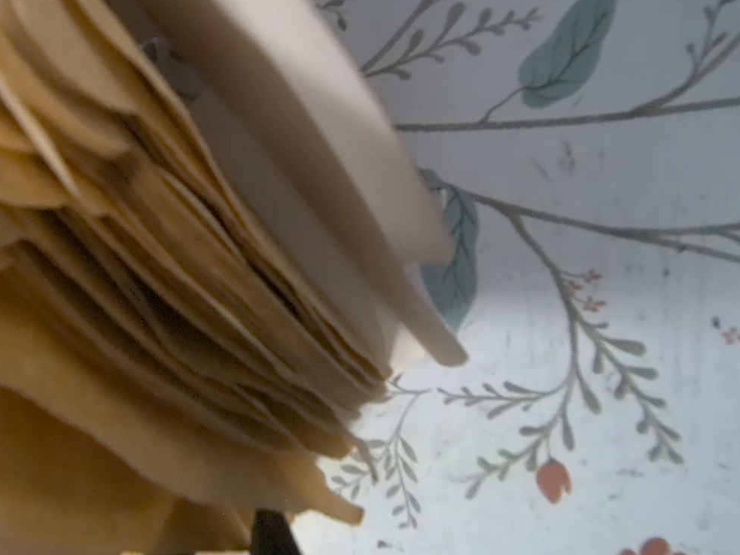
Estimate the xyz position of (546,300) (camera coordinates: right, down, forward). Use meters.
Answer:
(0.042, 0.005, 0.148)

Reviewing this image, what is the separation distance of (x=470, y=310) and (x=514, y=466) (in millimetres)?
40

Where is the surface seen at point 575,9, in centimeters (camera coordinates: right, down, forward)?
(4.8, -6.2, 13.8)

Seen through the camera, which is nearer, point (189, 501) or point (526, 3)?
point (189, 501)

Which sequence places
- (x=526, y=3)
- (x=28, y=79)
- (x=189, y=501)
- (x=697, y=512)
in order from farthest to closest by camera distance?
(x=697, y=512) > (x=526, y=3) > (x=189, y=501) > (x=28, y=79)

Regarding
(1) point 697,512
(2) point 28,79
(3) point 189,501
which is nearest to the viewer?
(2) point 28,79

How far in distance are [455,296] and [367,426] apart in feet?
0.136

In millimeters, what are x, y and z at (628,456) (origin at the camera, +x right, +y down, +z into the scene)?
(61, 41, 155)

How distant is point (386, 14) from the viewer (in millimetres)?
134

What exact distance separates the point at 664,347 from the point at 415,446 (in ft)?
0.211

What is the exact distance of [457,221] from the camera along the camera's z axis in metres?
0.144

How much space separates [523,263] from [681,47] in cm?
5.8

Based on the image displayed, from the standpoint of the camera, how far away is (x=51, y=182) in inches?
1.80

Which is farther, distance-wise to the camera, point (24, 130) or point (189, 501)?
point (189, 501)

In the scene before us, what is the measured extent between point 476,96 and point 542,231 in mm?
36

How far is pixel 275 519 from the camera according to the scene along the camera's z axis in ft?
0.290

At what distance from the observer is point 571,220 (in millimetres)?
145

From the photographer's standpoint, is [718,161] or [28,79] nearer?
[28,79]

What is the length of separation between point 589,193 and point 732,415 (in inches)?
2.35

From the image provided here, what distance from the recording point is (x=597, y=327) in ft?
0.492

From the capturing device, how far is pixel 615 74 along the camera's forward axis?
141mm

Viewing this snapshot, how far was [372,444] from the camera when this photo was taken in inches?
5.94

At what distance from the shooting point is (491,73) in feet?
0.455
